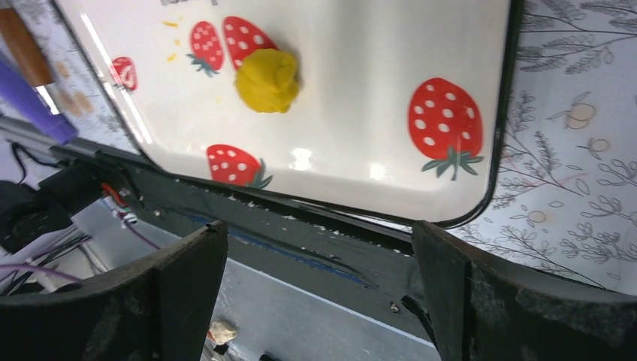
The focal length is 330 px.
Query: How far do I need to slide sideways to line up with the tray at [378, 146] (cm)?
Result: 4.0 centimetres to the right
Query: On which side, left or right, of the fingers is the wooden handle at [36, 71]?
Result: left
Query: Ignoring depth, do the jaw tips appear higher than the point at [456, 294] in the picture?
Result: yes
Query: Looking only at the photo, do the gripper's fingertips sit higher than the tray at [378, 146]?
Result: no
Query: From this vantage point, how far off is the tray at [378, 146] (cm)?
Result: about 22.2 centimetres
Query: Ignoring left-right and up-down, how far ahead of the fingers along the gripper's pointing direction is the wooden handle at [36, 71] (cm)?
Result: about 24.4 centimetres
